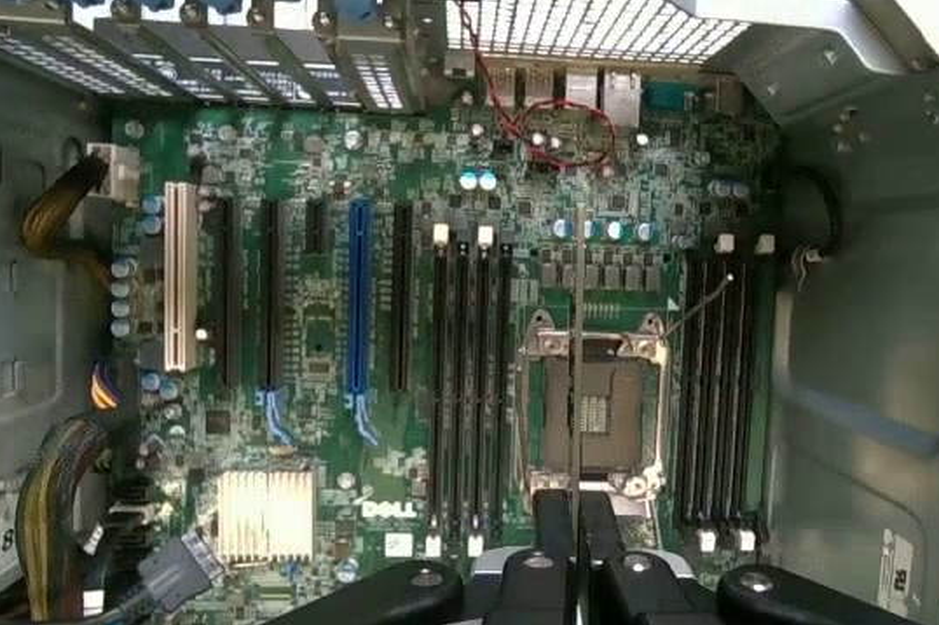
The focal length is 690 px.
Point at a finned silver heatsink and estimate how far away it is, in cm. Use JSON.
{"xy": [266, 515], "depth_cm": 33.5}
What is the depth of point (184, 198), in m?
0.313
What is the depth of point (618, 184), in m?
0.339
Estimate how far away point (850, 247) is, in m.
0.287
